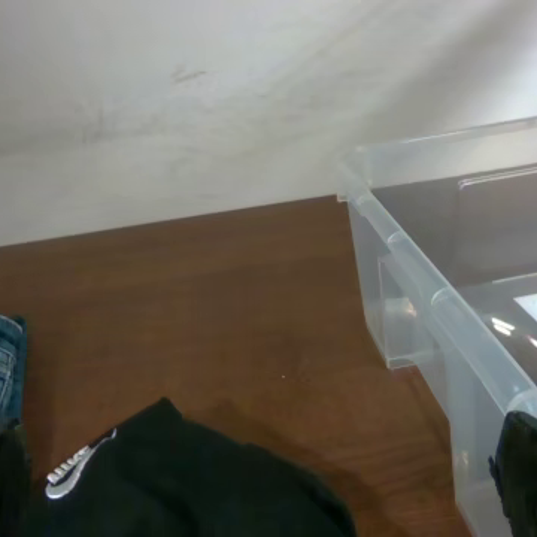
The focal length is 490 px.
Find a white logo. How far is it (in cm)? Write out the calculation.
Pixel: (64, 476)
Edge pixels: (46, 495), (105, 436)
Size in pixels = √((105 − 46)² + (495 − 436)²) = 83 px
Real size ≈ 4.1 cm
Depth = focal length × real size ÷ size in pixels = 490 × 4.1 ÷ 83 = 24.2 cm
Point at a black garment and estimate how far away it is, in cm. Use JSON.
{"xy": [170, 484], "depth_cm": 23.7}
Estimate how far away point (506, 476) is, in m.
0.092
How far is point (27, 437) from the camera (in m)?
0.336
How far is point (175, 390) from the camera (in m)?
0.357
